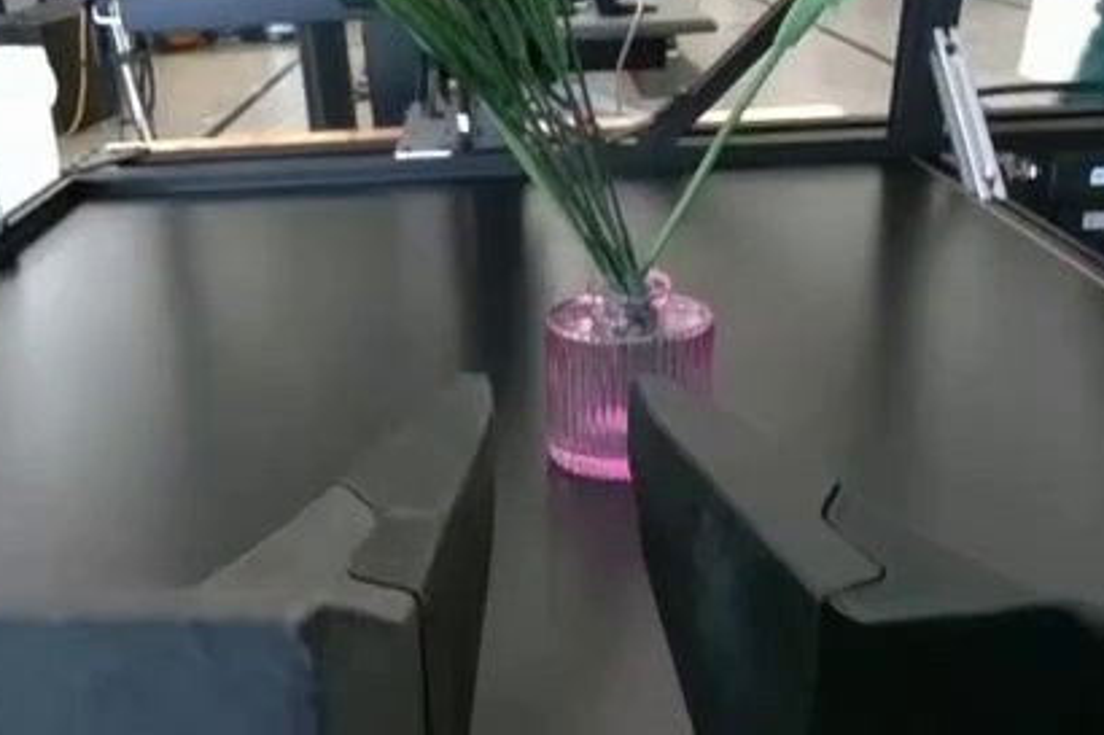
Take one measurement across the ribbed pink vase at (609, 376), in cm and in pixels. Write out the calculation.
True size ≈ 6.8 cm
Edge pixels: (547, 376), (712, 376)
Size in pixels = 712 − 547 = 165 px
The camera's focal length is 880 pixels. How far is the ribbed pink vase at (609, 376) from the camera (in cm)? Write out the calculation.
Distance from the camera = focal length × true size ÷ size in pixels = 880 × 6.8 ÷ 165 = 36.3 cm
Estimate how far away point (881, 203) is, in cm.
64.1
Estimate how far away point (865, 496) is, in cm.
34.8
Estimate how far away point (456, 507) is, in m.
0.07
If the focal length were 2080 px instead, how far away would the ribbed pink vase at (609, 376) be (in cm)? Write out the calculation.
Distance from the camera = focal length × true size ÷ size in pixels = 2080 × 6.8 ÷ 165 = 85.7 cm
